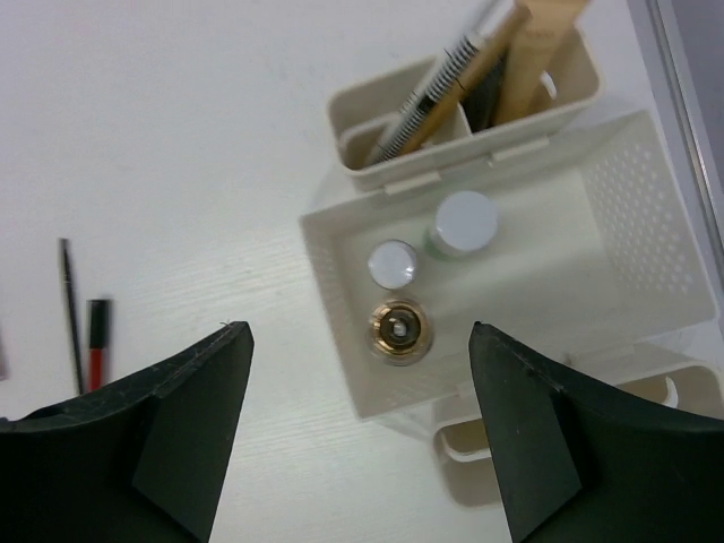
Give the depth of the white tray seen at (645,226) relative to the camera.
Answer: Around 266 mm.
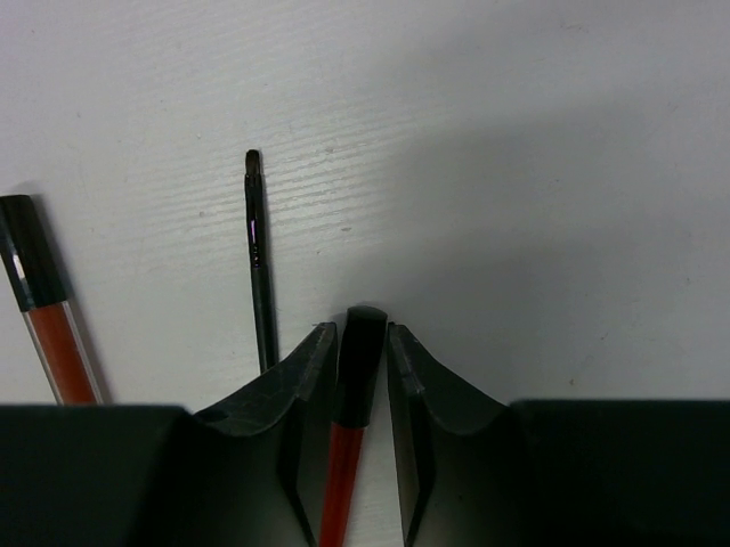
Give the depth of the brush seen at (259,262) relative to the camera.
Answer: Around 149 mm.
